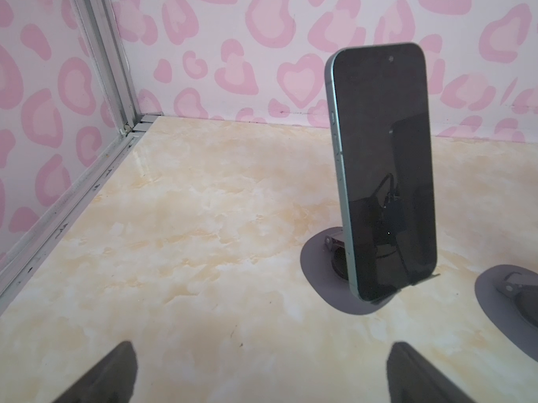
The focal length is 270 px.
Q1. The grey round stand located at (332, 288) is on the left or the right of the end effector?
A1. right

Q2. Do you need to move left to be aligned with the phone located at (377, 96)?
A2. No.

Q3. Tell me the along-axis distance from the gripper's tips to the phone located at (377, 96). Measure in metres. Just the number.
A3. 0.10

Q4. Seen from my wrist camera, is the phone located at (377, 96) above or below my line, and how far? Measure in metres. Just the number. Use signs: + is down.
A4. -0.07

Q5. how far forward along the approach axis is the grey round stand located at (332, 288) relative to the finger tips
Measure in metres. Just the number.
A5. 0.11

